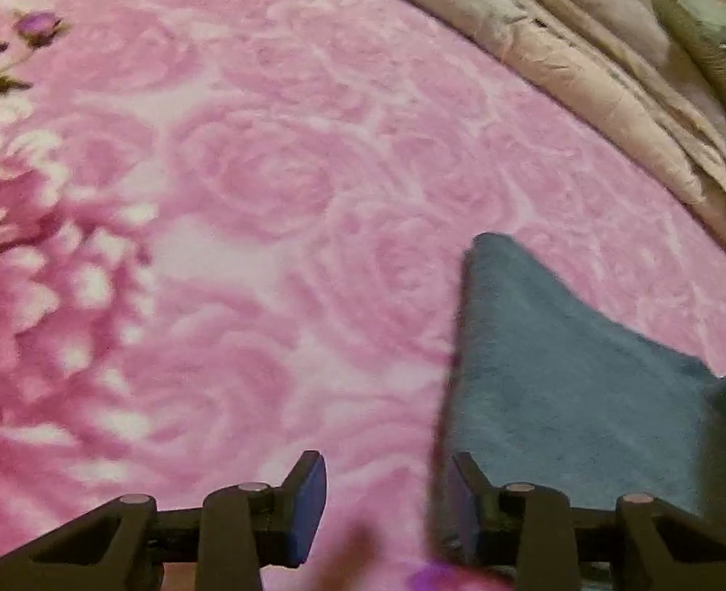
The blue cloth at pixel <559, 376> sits 263 mm from the camera.
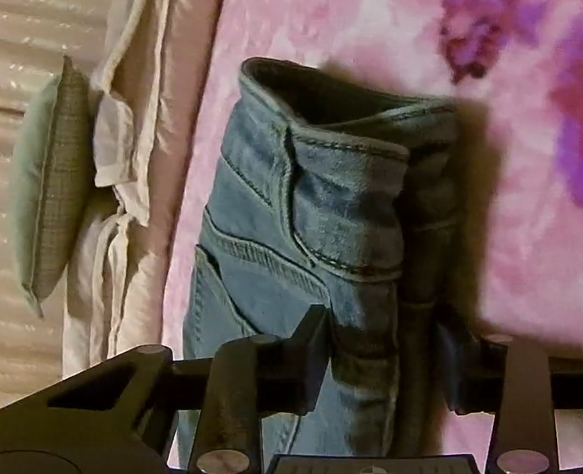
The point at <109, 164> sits 720 mm from the camera.
